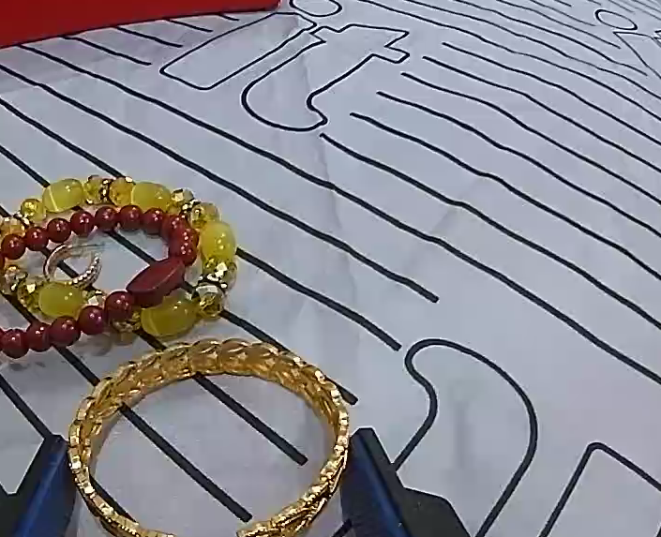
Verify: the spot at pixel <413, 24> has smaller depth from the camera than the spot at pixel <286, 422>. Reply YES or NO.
NO

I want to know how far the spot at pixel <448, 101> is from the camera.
216 millimetres

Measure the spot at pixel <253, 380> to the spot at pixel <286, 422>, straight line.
14 millimetres

